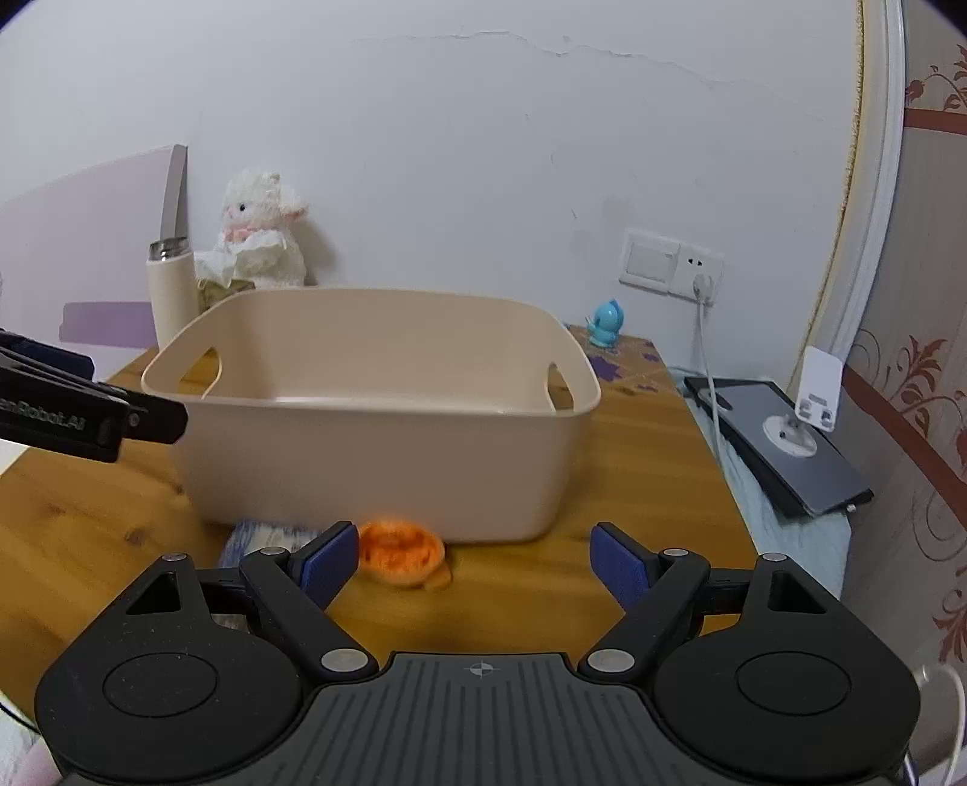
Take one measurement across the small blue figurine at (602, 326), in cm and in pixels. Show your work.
Physical span ≈ 7.5 cm
Endpoints: (596, 346), (612, 299)
Span in the image = √((612 - 596)² + (346 - 299)²) = 50 px
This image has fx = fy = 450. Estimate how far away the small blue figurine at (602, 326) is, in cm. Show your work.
Distance = focal length · physical span / span in the image = 450 · 7.5 / 50 = 67.5 cm
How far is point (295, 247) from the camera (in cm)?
63.9
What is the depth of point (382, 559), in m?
0.271
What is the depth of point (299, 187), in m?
0.633
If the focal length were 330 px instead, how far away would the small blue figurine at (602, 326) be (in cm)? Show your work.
Distance = focal length · physical span / span in the image = 330 · 7.5 / 50 = 49.5 cm
